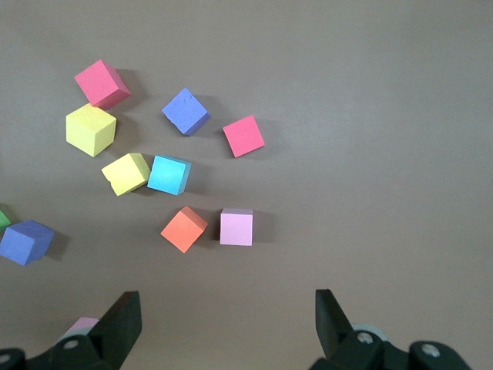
Prompt: Exercise: find the lateral displacement from the fingertips to the blue cube near (x=186, y=112). [cm] Format: JSON Positive means left.
Response: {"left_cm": 9.7}

Prompt: How far must the end effector move forward until its tips are level with the blue cube near (x=186, y=112) (cm)? Format: JSON
Response: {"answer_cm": 39.2}

